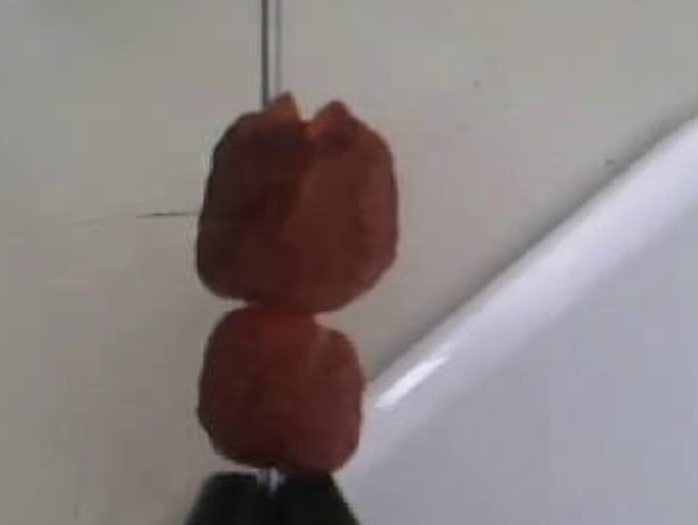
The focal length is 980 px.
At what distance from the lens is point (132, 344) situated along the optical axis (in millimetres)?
387

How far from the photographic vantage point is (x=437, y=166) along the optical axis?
0.37 meters

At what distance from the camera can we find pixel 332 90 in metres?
0.43

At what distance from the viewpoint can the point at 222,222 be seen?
0.367 feet

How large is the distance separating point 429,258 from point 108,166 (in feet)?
0.71

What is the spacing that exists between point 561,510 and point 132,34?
42.2 centimetres

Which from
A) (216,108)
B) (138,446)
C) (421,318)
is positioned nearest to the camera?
(421,318)

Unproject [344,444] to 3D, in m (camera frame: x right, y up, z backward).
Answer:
(-0.001, -0.021, -0.115)

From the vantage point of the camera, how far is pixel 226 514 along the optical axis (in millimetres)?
102

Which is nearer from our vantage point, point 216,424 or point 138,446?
point 216,424

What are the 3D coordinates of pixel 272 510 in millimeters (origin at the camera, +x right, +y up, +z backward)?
(-8, -27, -105)

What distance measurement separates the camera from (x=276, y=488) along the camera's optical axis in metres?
0.11

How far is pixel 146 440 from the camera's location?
347 millimetres

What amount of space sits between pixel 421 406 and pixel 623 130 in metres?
0.12

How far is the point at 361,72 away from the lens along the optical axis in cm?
43.2

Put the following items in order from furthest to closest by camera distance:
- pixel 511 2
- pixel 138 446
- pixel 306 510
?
pixel 511 2, pixel 138 446, pixel 306 510

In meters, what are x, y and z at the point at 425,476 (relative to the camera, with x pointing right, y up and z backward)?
(0.021, -0.060, -0.281)

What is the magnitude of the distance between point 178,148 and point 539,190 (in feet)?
0.65

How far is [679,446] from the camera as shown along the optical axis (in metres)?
0.25

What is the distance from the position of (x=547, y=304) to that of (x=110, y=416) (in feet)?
0.56

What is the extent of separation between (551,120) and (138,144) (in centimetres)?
22.3

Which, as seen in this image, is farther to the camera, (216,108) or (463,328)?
(216,108)

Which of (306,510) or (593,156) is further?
(593,156)
